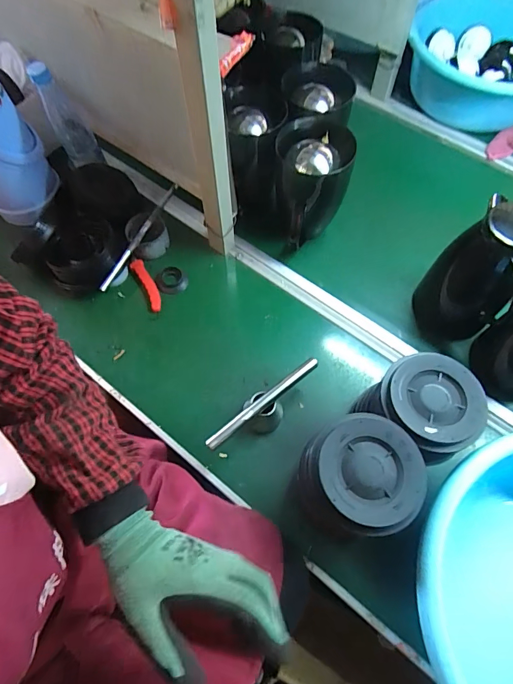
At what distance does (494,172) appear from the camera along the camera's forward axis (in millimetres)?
781

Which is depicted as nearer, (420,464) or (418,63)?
(420,464)

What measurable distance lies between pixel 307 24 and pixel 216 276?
1.461 feet

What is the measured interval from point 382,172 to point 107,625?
0.890 meters

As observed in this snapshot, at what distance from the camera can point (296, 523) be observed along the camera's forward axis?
0.571 metres

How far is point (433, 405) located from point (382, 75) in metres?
0.694

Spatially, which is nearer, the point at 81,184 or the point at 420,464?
the point at 420,464

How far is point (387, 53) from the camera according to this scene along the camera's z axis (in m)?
0.751

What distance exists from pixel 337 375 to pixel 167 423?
28.9cm

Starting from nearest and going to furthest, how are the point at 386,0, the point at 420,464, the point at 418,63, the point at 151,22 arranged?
the point at 420,464
the point at 151,22
the point at 386,0
the point at 418,63

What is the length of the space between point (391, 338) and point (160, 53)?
53.2 centimetres

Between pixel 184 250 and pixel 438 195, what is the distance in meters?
0.516

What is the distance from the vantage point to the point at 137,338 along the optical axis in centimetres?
70.3

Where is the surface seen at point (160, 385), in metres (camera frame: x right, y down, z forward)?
(-0.159, 0.072, 0.673)

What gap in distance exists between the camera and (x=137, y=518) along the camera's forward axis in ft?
1.188

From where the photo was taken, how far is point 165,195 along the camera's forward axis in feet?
2.607

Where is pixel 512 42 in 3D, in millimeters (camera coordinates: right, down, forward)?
(488, -571, 770)

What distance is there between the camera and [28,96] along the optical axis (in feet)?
2.348

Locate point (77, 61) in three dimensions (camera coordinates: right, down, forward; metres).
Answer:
(-0.291, -0.456, 0.658)

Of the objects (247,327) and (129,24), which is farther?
(247,327)

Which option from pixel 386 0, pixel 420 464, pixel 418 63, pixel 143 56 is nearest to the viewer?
pixel 420 464

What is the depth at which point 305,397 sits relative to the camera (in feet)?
2.185

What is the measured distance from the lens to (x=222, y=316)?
0.730 meters
